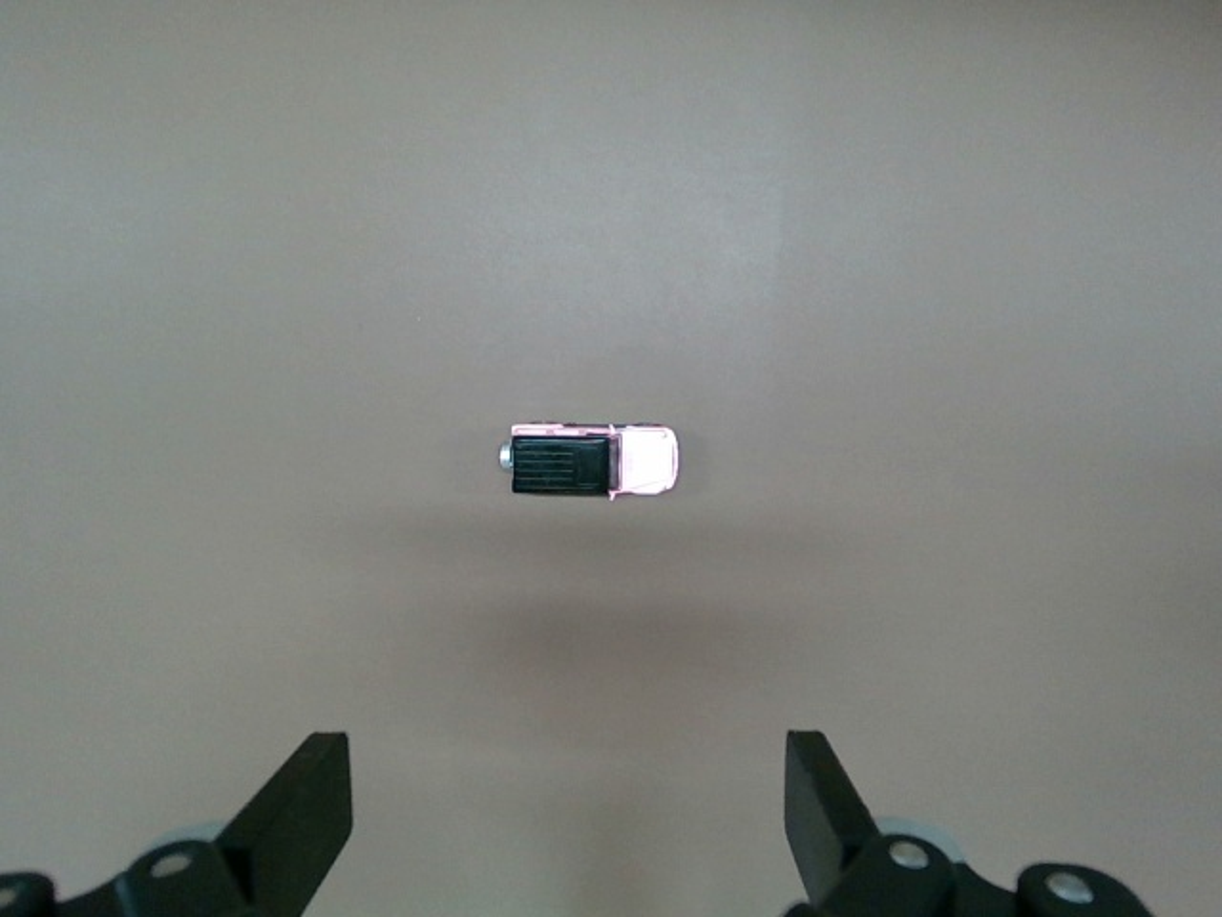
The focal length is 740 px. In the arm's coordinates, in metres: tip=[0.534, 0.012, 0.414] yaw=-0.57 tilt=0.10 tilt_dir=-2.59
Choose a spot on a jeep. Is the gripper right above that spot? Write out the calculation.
Jeep: pixel (592, 461)
Spot straight below the gripper: (625, 458)
Offset right in the image ≈ -0.023 m
Offset up in the image ≈ 0.001 m
Image right, in the arm's axes = (cos(yaw), sin(yaw)) = (cos(-0.57), sin(-0.57)) = (0.842, -0.540)
Image up, in the arm's axes = (-sin(yaw), cos(yaw)) = (0.540, 0.842)
Move = offset right · image right + offset up · image up = -0.023 · (0.842, -0.540) + 0.001 · (0.540, 0.842) = (-0.019, 0.013) m
New position = tip + move = (0.534, 0.012) + (-0.019, 0.013) = (0.515, 0.025) m
Length of the move = √((-0.019)² + 0.013²) = 0.023 m
Lined up (within 0.02 m)? 0.023 ≥ 0.02, so no
